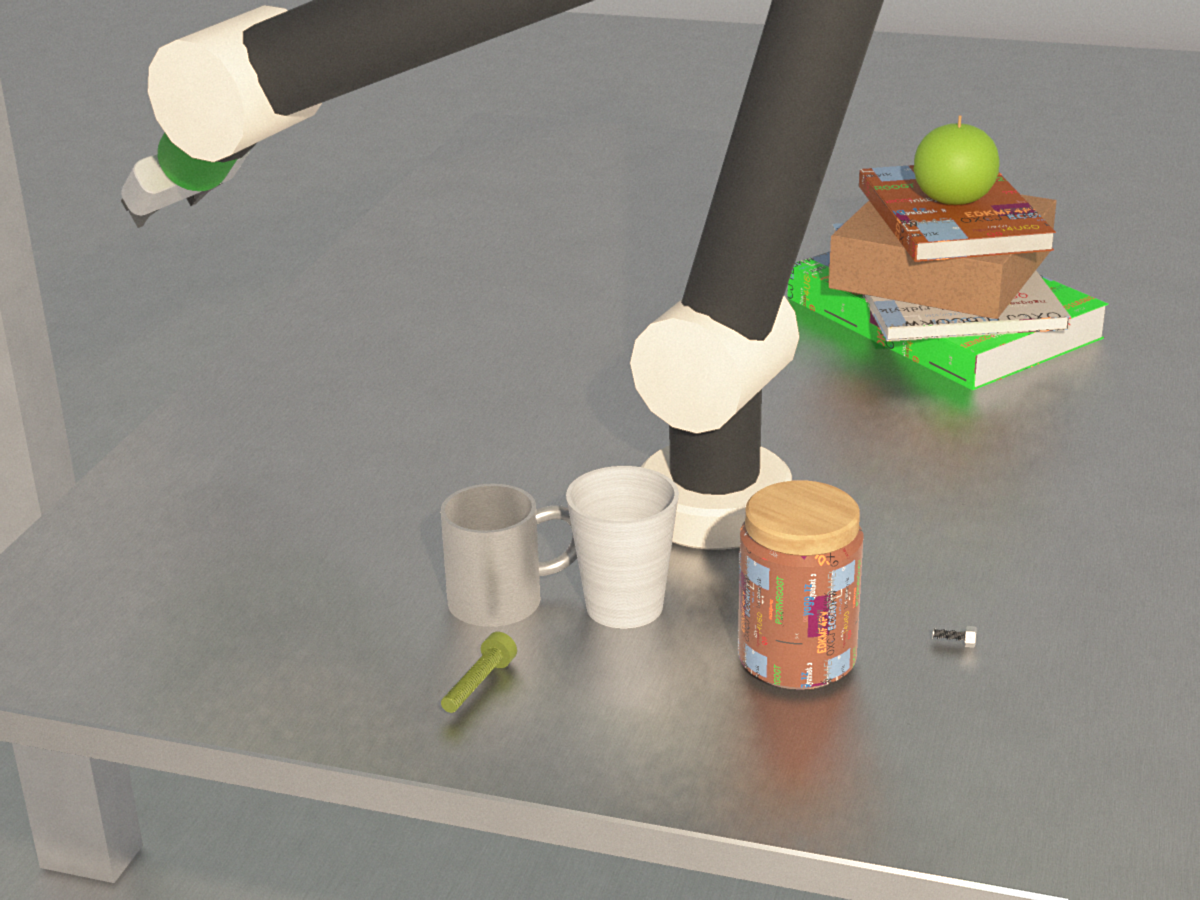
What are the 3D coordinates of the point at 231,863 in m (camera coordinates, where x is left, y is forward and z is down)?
(0.480, 2.403, 0.539)

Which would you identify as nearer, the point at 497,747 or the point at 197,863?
the point at 497,747

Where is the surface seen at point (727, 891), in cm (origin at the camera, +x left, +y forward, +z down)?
(-16.2, 233.7, 55.9)

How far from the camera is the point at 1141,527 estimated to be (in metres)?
1.38

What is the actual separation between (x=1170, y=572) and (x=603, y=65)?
13.802 feet

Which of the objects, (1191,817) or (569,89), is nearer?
(1191,817)

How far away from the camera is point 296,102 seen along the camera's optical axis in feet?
4.31

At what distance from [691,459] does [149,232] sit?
318.9 centimetres

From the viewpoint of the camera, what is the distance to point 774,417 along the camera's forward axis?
1.55 m

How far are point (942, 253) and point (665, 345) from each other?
0.38m

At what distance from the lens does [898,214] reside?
1.63m

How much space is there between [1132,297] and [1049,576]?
1.663 ft

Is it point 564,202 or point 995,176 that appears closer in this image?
point 995,176

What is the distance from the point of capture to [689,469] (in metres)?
1.37

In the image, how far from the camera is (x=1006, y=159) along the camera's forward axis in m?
2.07

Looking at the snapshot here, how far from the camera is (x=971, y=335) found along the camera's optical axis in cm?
159.6

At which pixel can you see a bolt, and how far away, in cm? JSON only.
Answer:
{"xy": [491, 658], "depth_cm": 122.8}

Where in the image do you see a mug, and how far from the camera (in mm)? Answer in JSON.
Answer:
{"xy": [499, 558], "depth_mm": 1261}

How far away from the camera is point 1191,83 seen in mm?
5079
